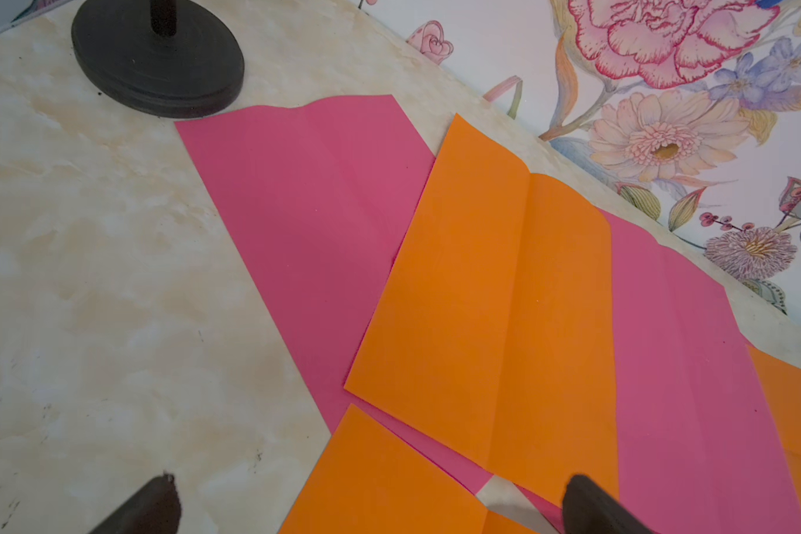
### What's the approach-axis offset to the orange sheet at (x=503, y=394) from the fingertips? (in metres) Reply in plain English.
The approach depth from the fingertips to the orange sheet at (x=503, y=394) is about 0.15 m.

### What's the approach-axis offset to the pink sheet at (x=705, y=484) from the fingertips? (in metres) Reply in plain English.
The approach depth from the fingertips to the pink sheet at (x=705, y=484) is about 0.15 m.

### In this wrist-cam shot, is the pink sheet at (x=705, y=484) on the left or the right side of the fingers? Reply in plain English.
In this image, the pink sheet at (x=705, y=484) sits on the gripper's right.

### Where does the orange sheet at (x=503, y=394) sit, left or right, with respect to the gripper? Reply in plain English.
The lateral correction needed for the orange sheet at (x=503, y=394) is to the right.

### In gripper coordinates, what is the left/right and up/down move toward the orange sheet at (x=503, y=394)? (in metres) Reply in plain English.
Aligning the claw with the orange sheet at (x=503, y=394) in the end effector's frame takes 0.09 m right and 0.11 m down.

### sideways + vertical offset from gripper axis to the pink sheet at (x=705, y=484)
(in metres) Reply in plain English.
To line the gripper up with the pink sheet at (x=705, y=484) in its own frame, it should move 0.27 m right and 0.19 m down.

